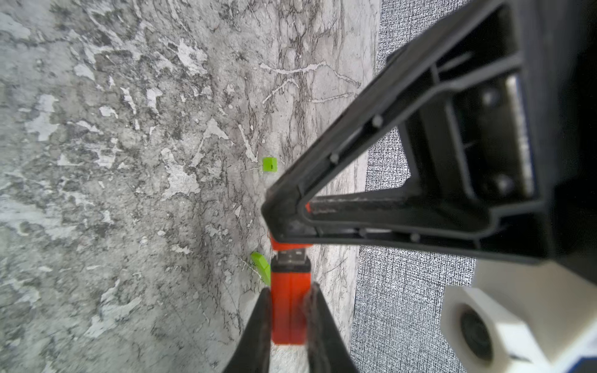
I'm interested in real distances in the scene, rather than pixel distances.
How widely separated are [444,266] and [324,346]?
0.58m

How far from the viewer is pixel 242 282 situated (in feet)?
0.89

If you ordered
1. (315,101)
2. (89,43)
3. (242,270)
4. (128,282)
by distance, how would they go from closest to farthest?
(89,43), (128,282), (242,270), (315,101)

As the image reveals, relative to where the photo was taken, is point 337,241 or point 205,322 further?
point 205,322

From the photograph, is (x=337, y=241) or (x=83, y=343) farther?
(x=83, y=343)

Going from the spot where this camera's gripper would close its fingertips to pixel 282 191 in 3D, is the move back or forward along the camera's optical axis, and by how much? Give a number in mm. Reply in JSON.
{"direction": "back", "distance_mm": 19}

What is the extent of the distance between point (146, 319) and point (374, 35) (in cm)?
68.3

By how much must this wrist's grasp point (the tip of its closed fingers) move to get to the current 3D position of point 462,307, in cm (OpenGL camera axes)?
(8.1, -0.6, -0.5)

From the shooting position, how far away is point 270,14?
26.7cm

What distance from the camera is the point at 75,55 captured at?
0.456ft

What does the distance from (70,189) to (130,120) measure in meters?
0.06

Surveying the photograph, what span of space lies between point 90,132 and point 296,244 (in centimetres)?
16.9

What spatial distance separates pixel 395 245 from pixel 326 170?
0.114 ft

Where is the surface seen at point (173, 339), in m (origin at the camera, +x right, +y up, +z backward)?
(-0.117, -0.147, -0.207)

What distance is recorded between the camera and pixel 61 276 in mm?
143

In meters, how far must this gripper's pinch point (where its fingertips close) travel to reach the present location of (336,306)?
0.48

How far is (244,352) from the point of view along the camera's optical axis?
0.06 metres

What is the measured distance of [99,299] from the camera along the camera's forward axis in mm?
160

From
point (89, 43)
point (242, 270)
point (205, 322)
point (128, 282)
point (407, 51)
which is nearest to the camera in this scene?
point (407, 51)

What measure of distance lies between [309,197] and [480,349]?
0.320 ft

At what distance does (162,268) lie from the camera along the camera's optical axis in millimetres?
193

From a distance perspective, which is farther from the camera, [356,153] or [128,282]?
[128,282]

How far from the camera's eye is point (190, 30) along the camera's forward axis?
7.64 inches

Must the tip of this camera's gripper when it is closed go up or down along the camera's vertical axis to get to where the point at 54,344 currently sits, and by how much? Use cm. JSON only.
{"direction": "down", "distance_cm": 5.5}

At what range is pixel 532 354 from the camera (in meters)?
0.08

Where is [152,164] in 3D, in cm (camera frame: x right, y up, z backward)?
(-12.0, 1.3, -18.0)

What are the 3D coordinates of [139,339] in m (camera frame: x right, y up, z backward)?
(-0.134, -0.130, -0.183)
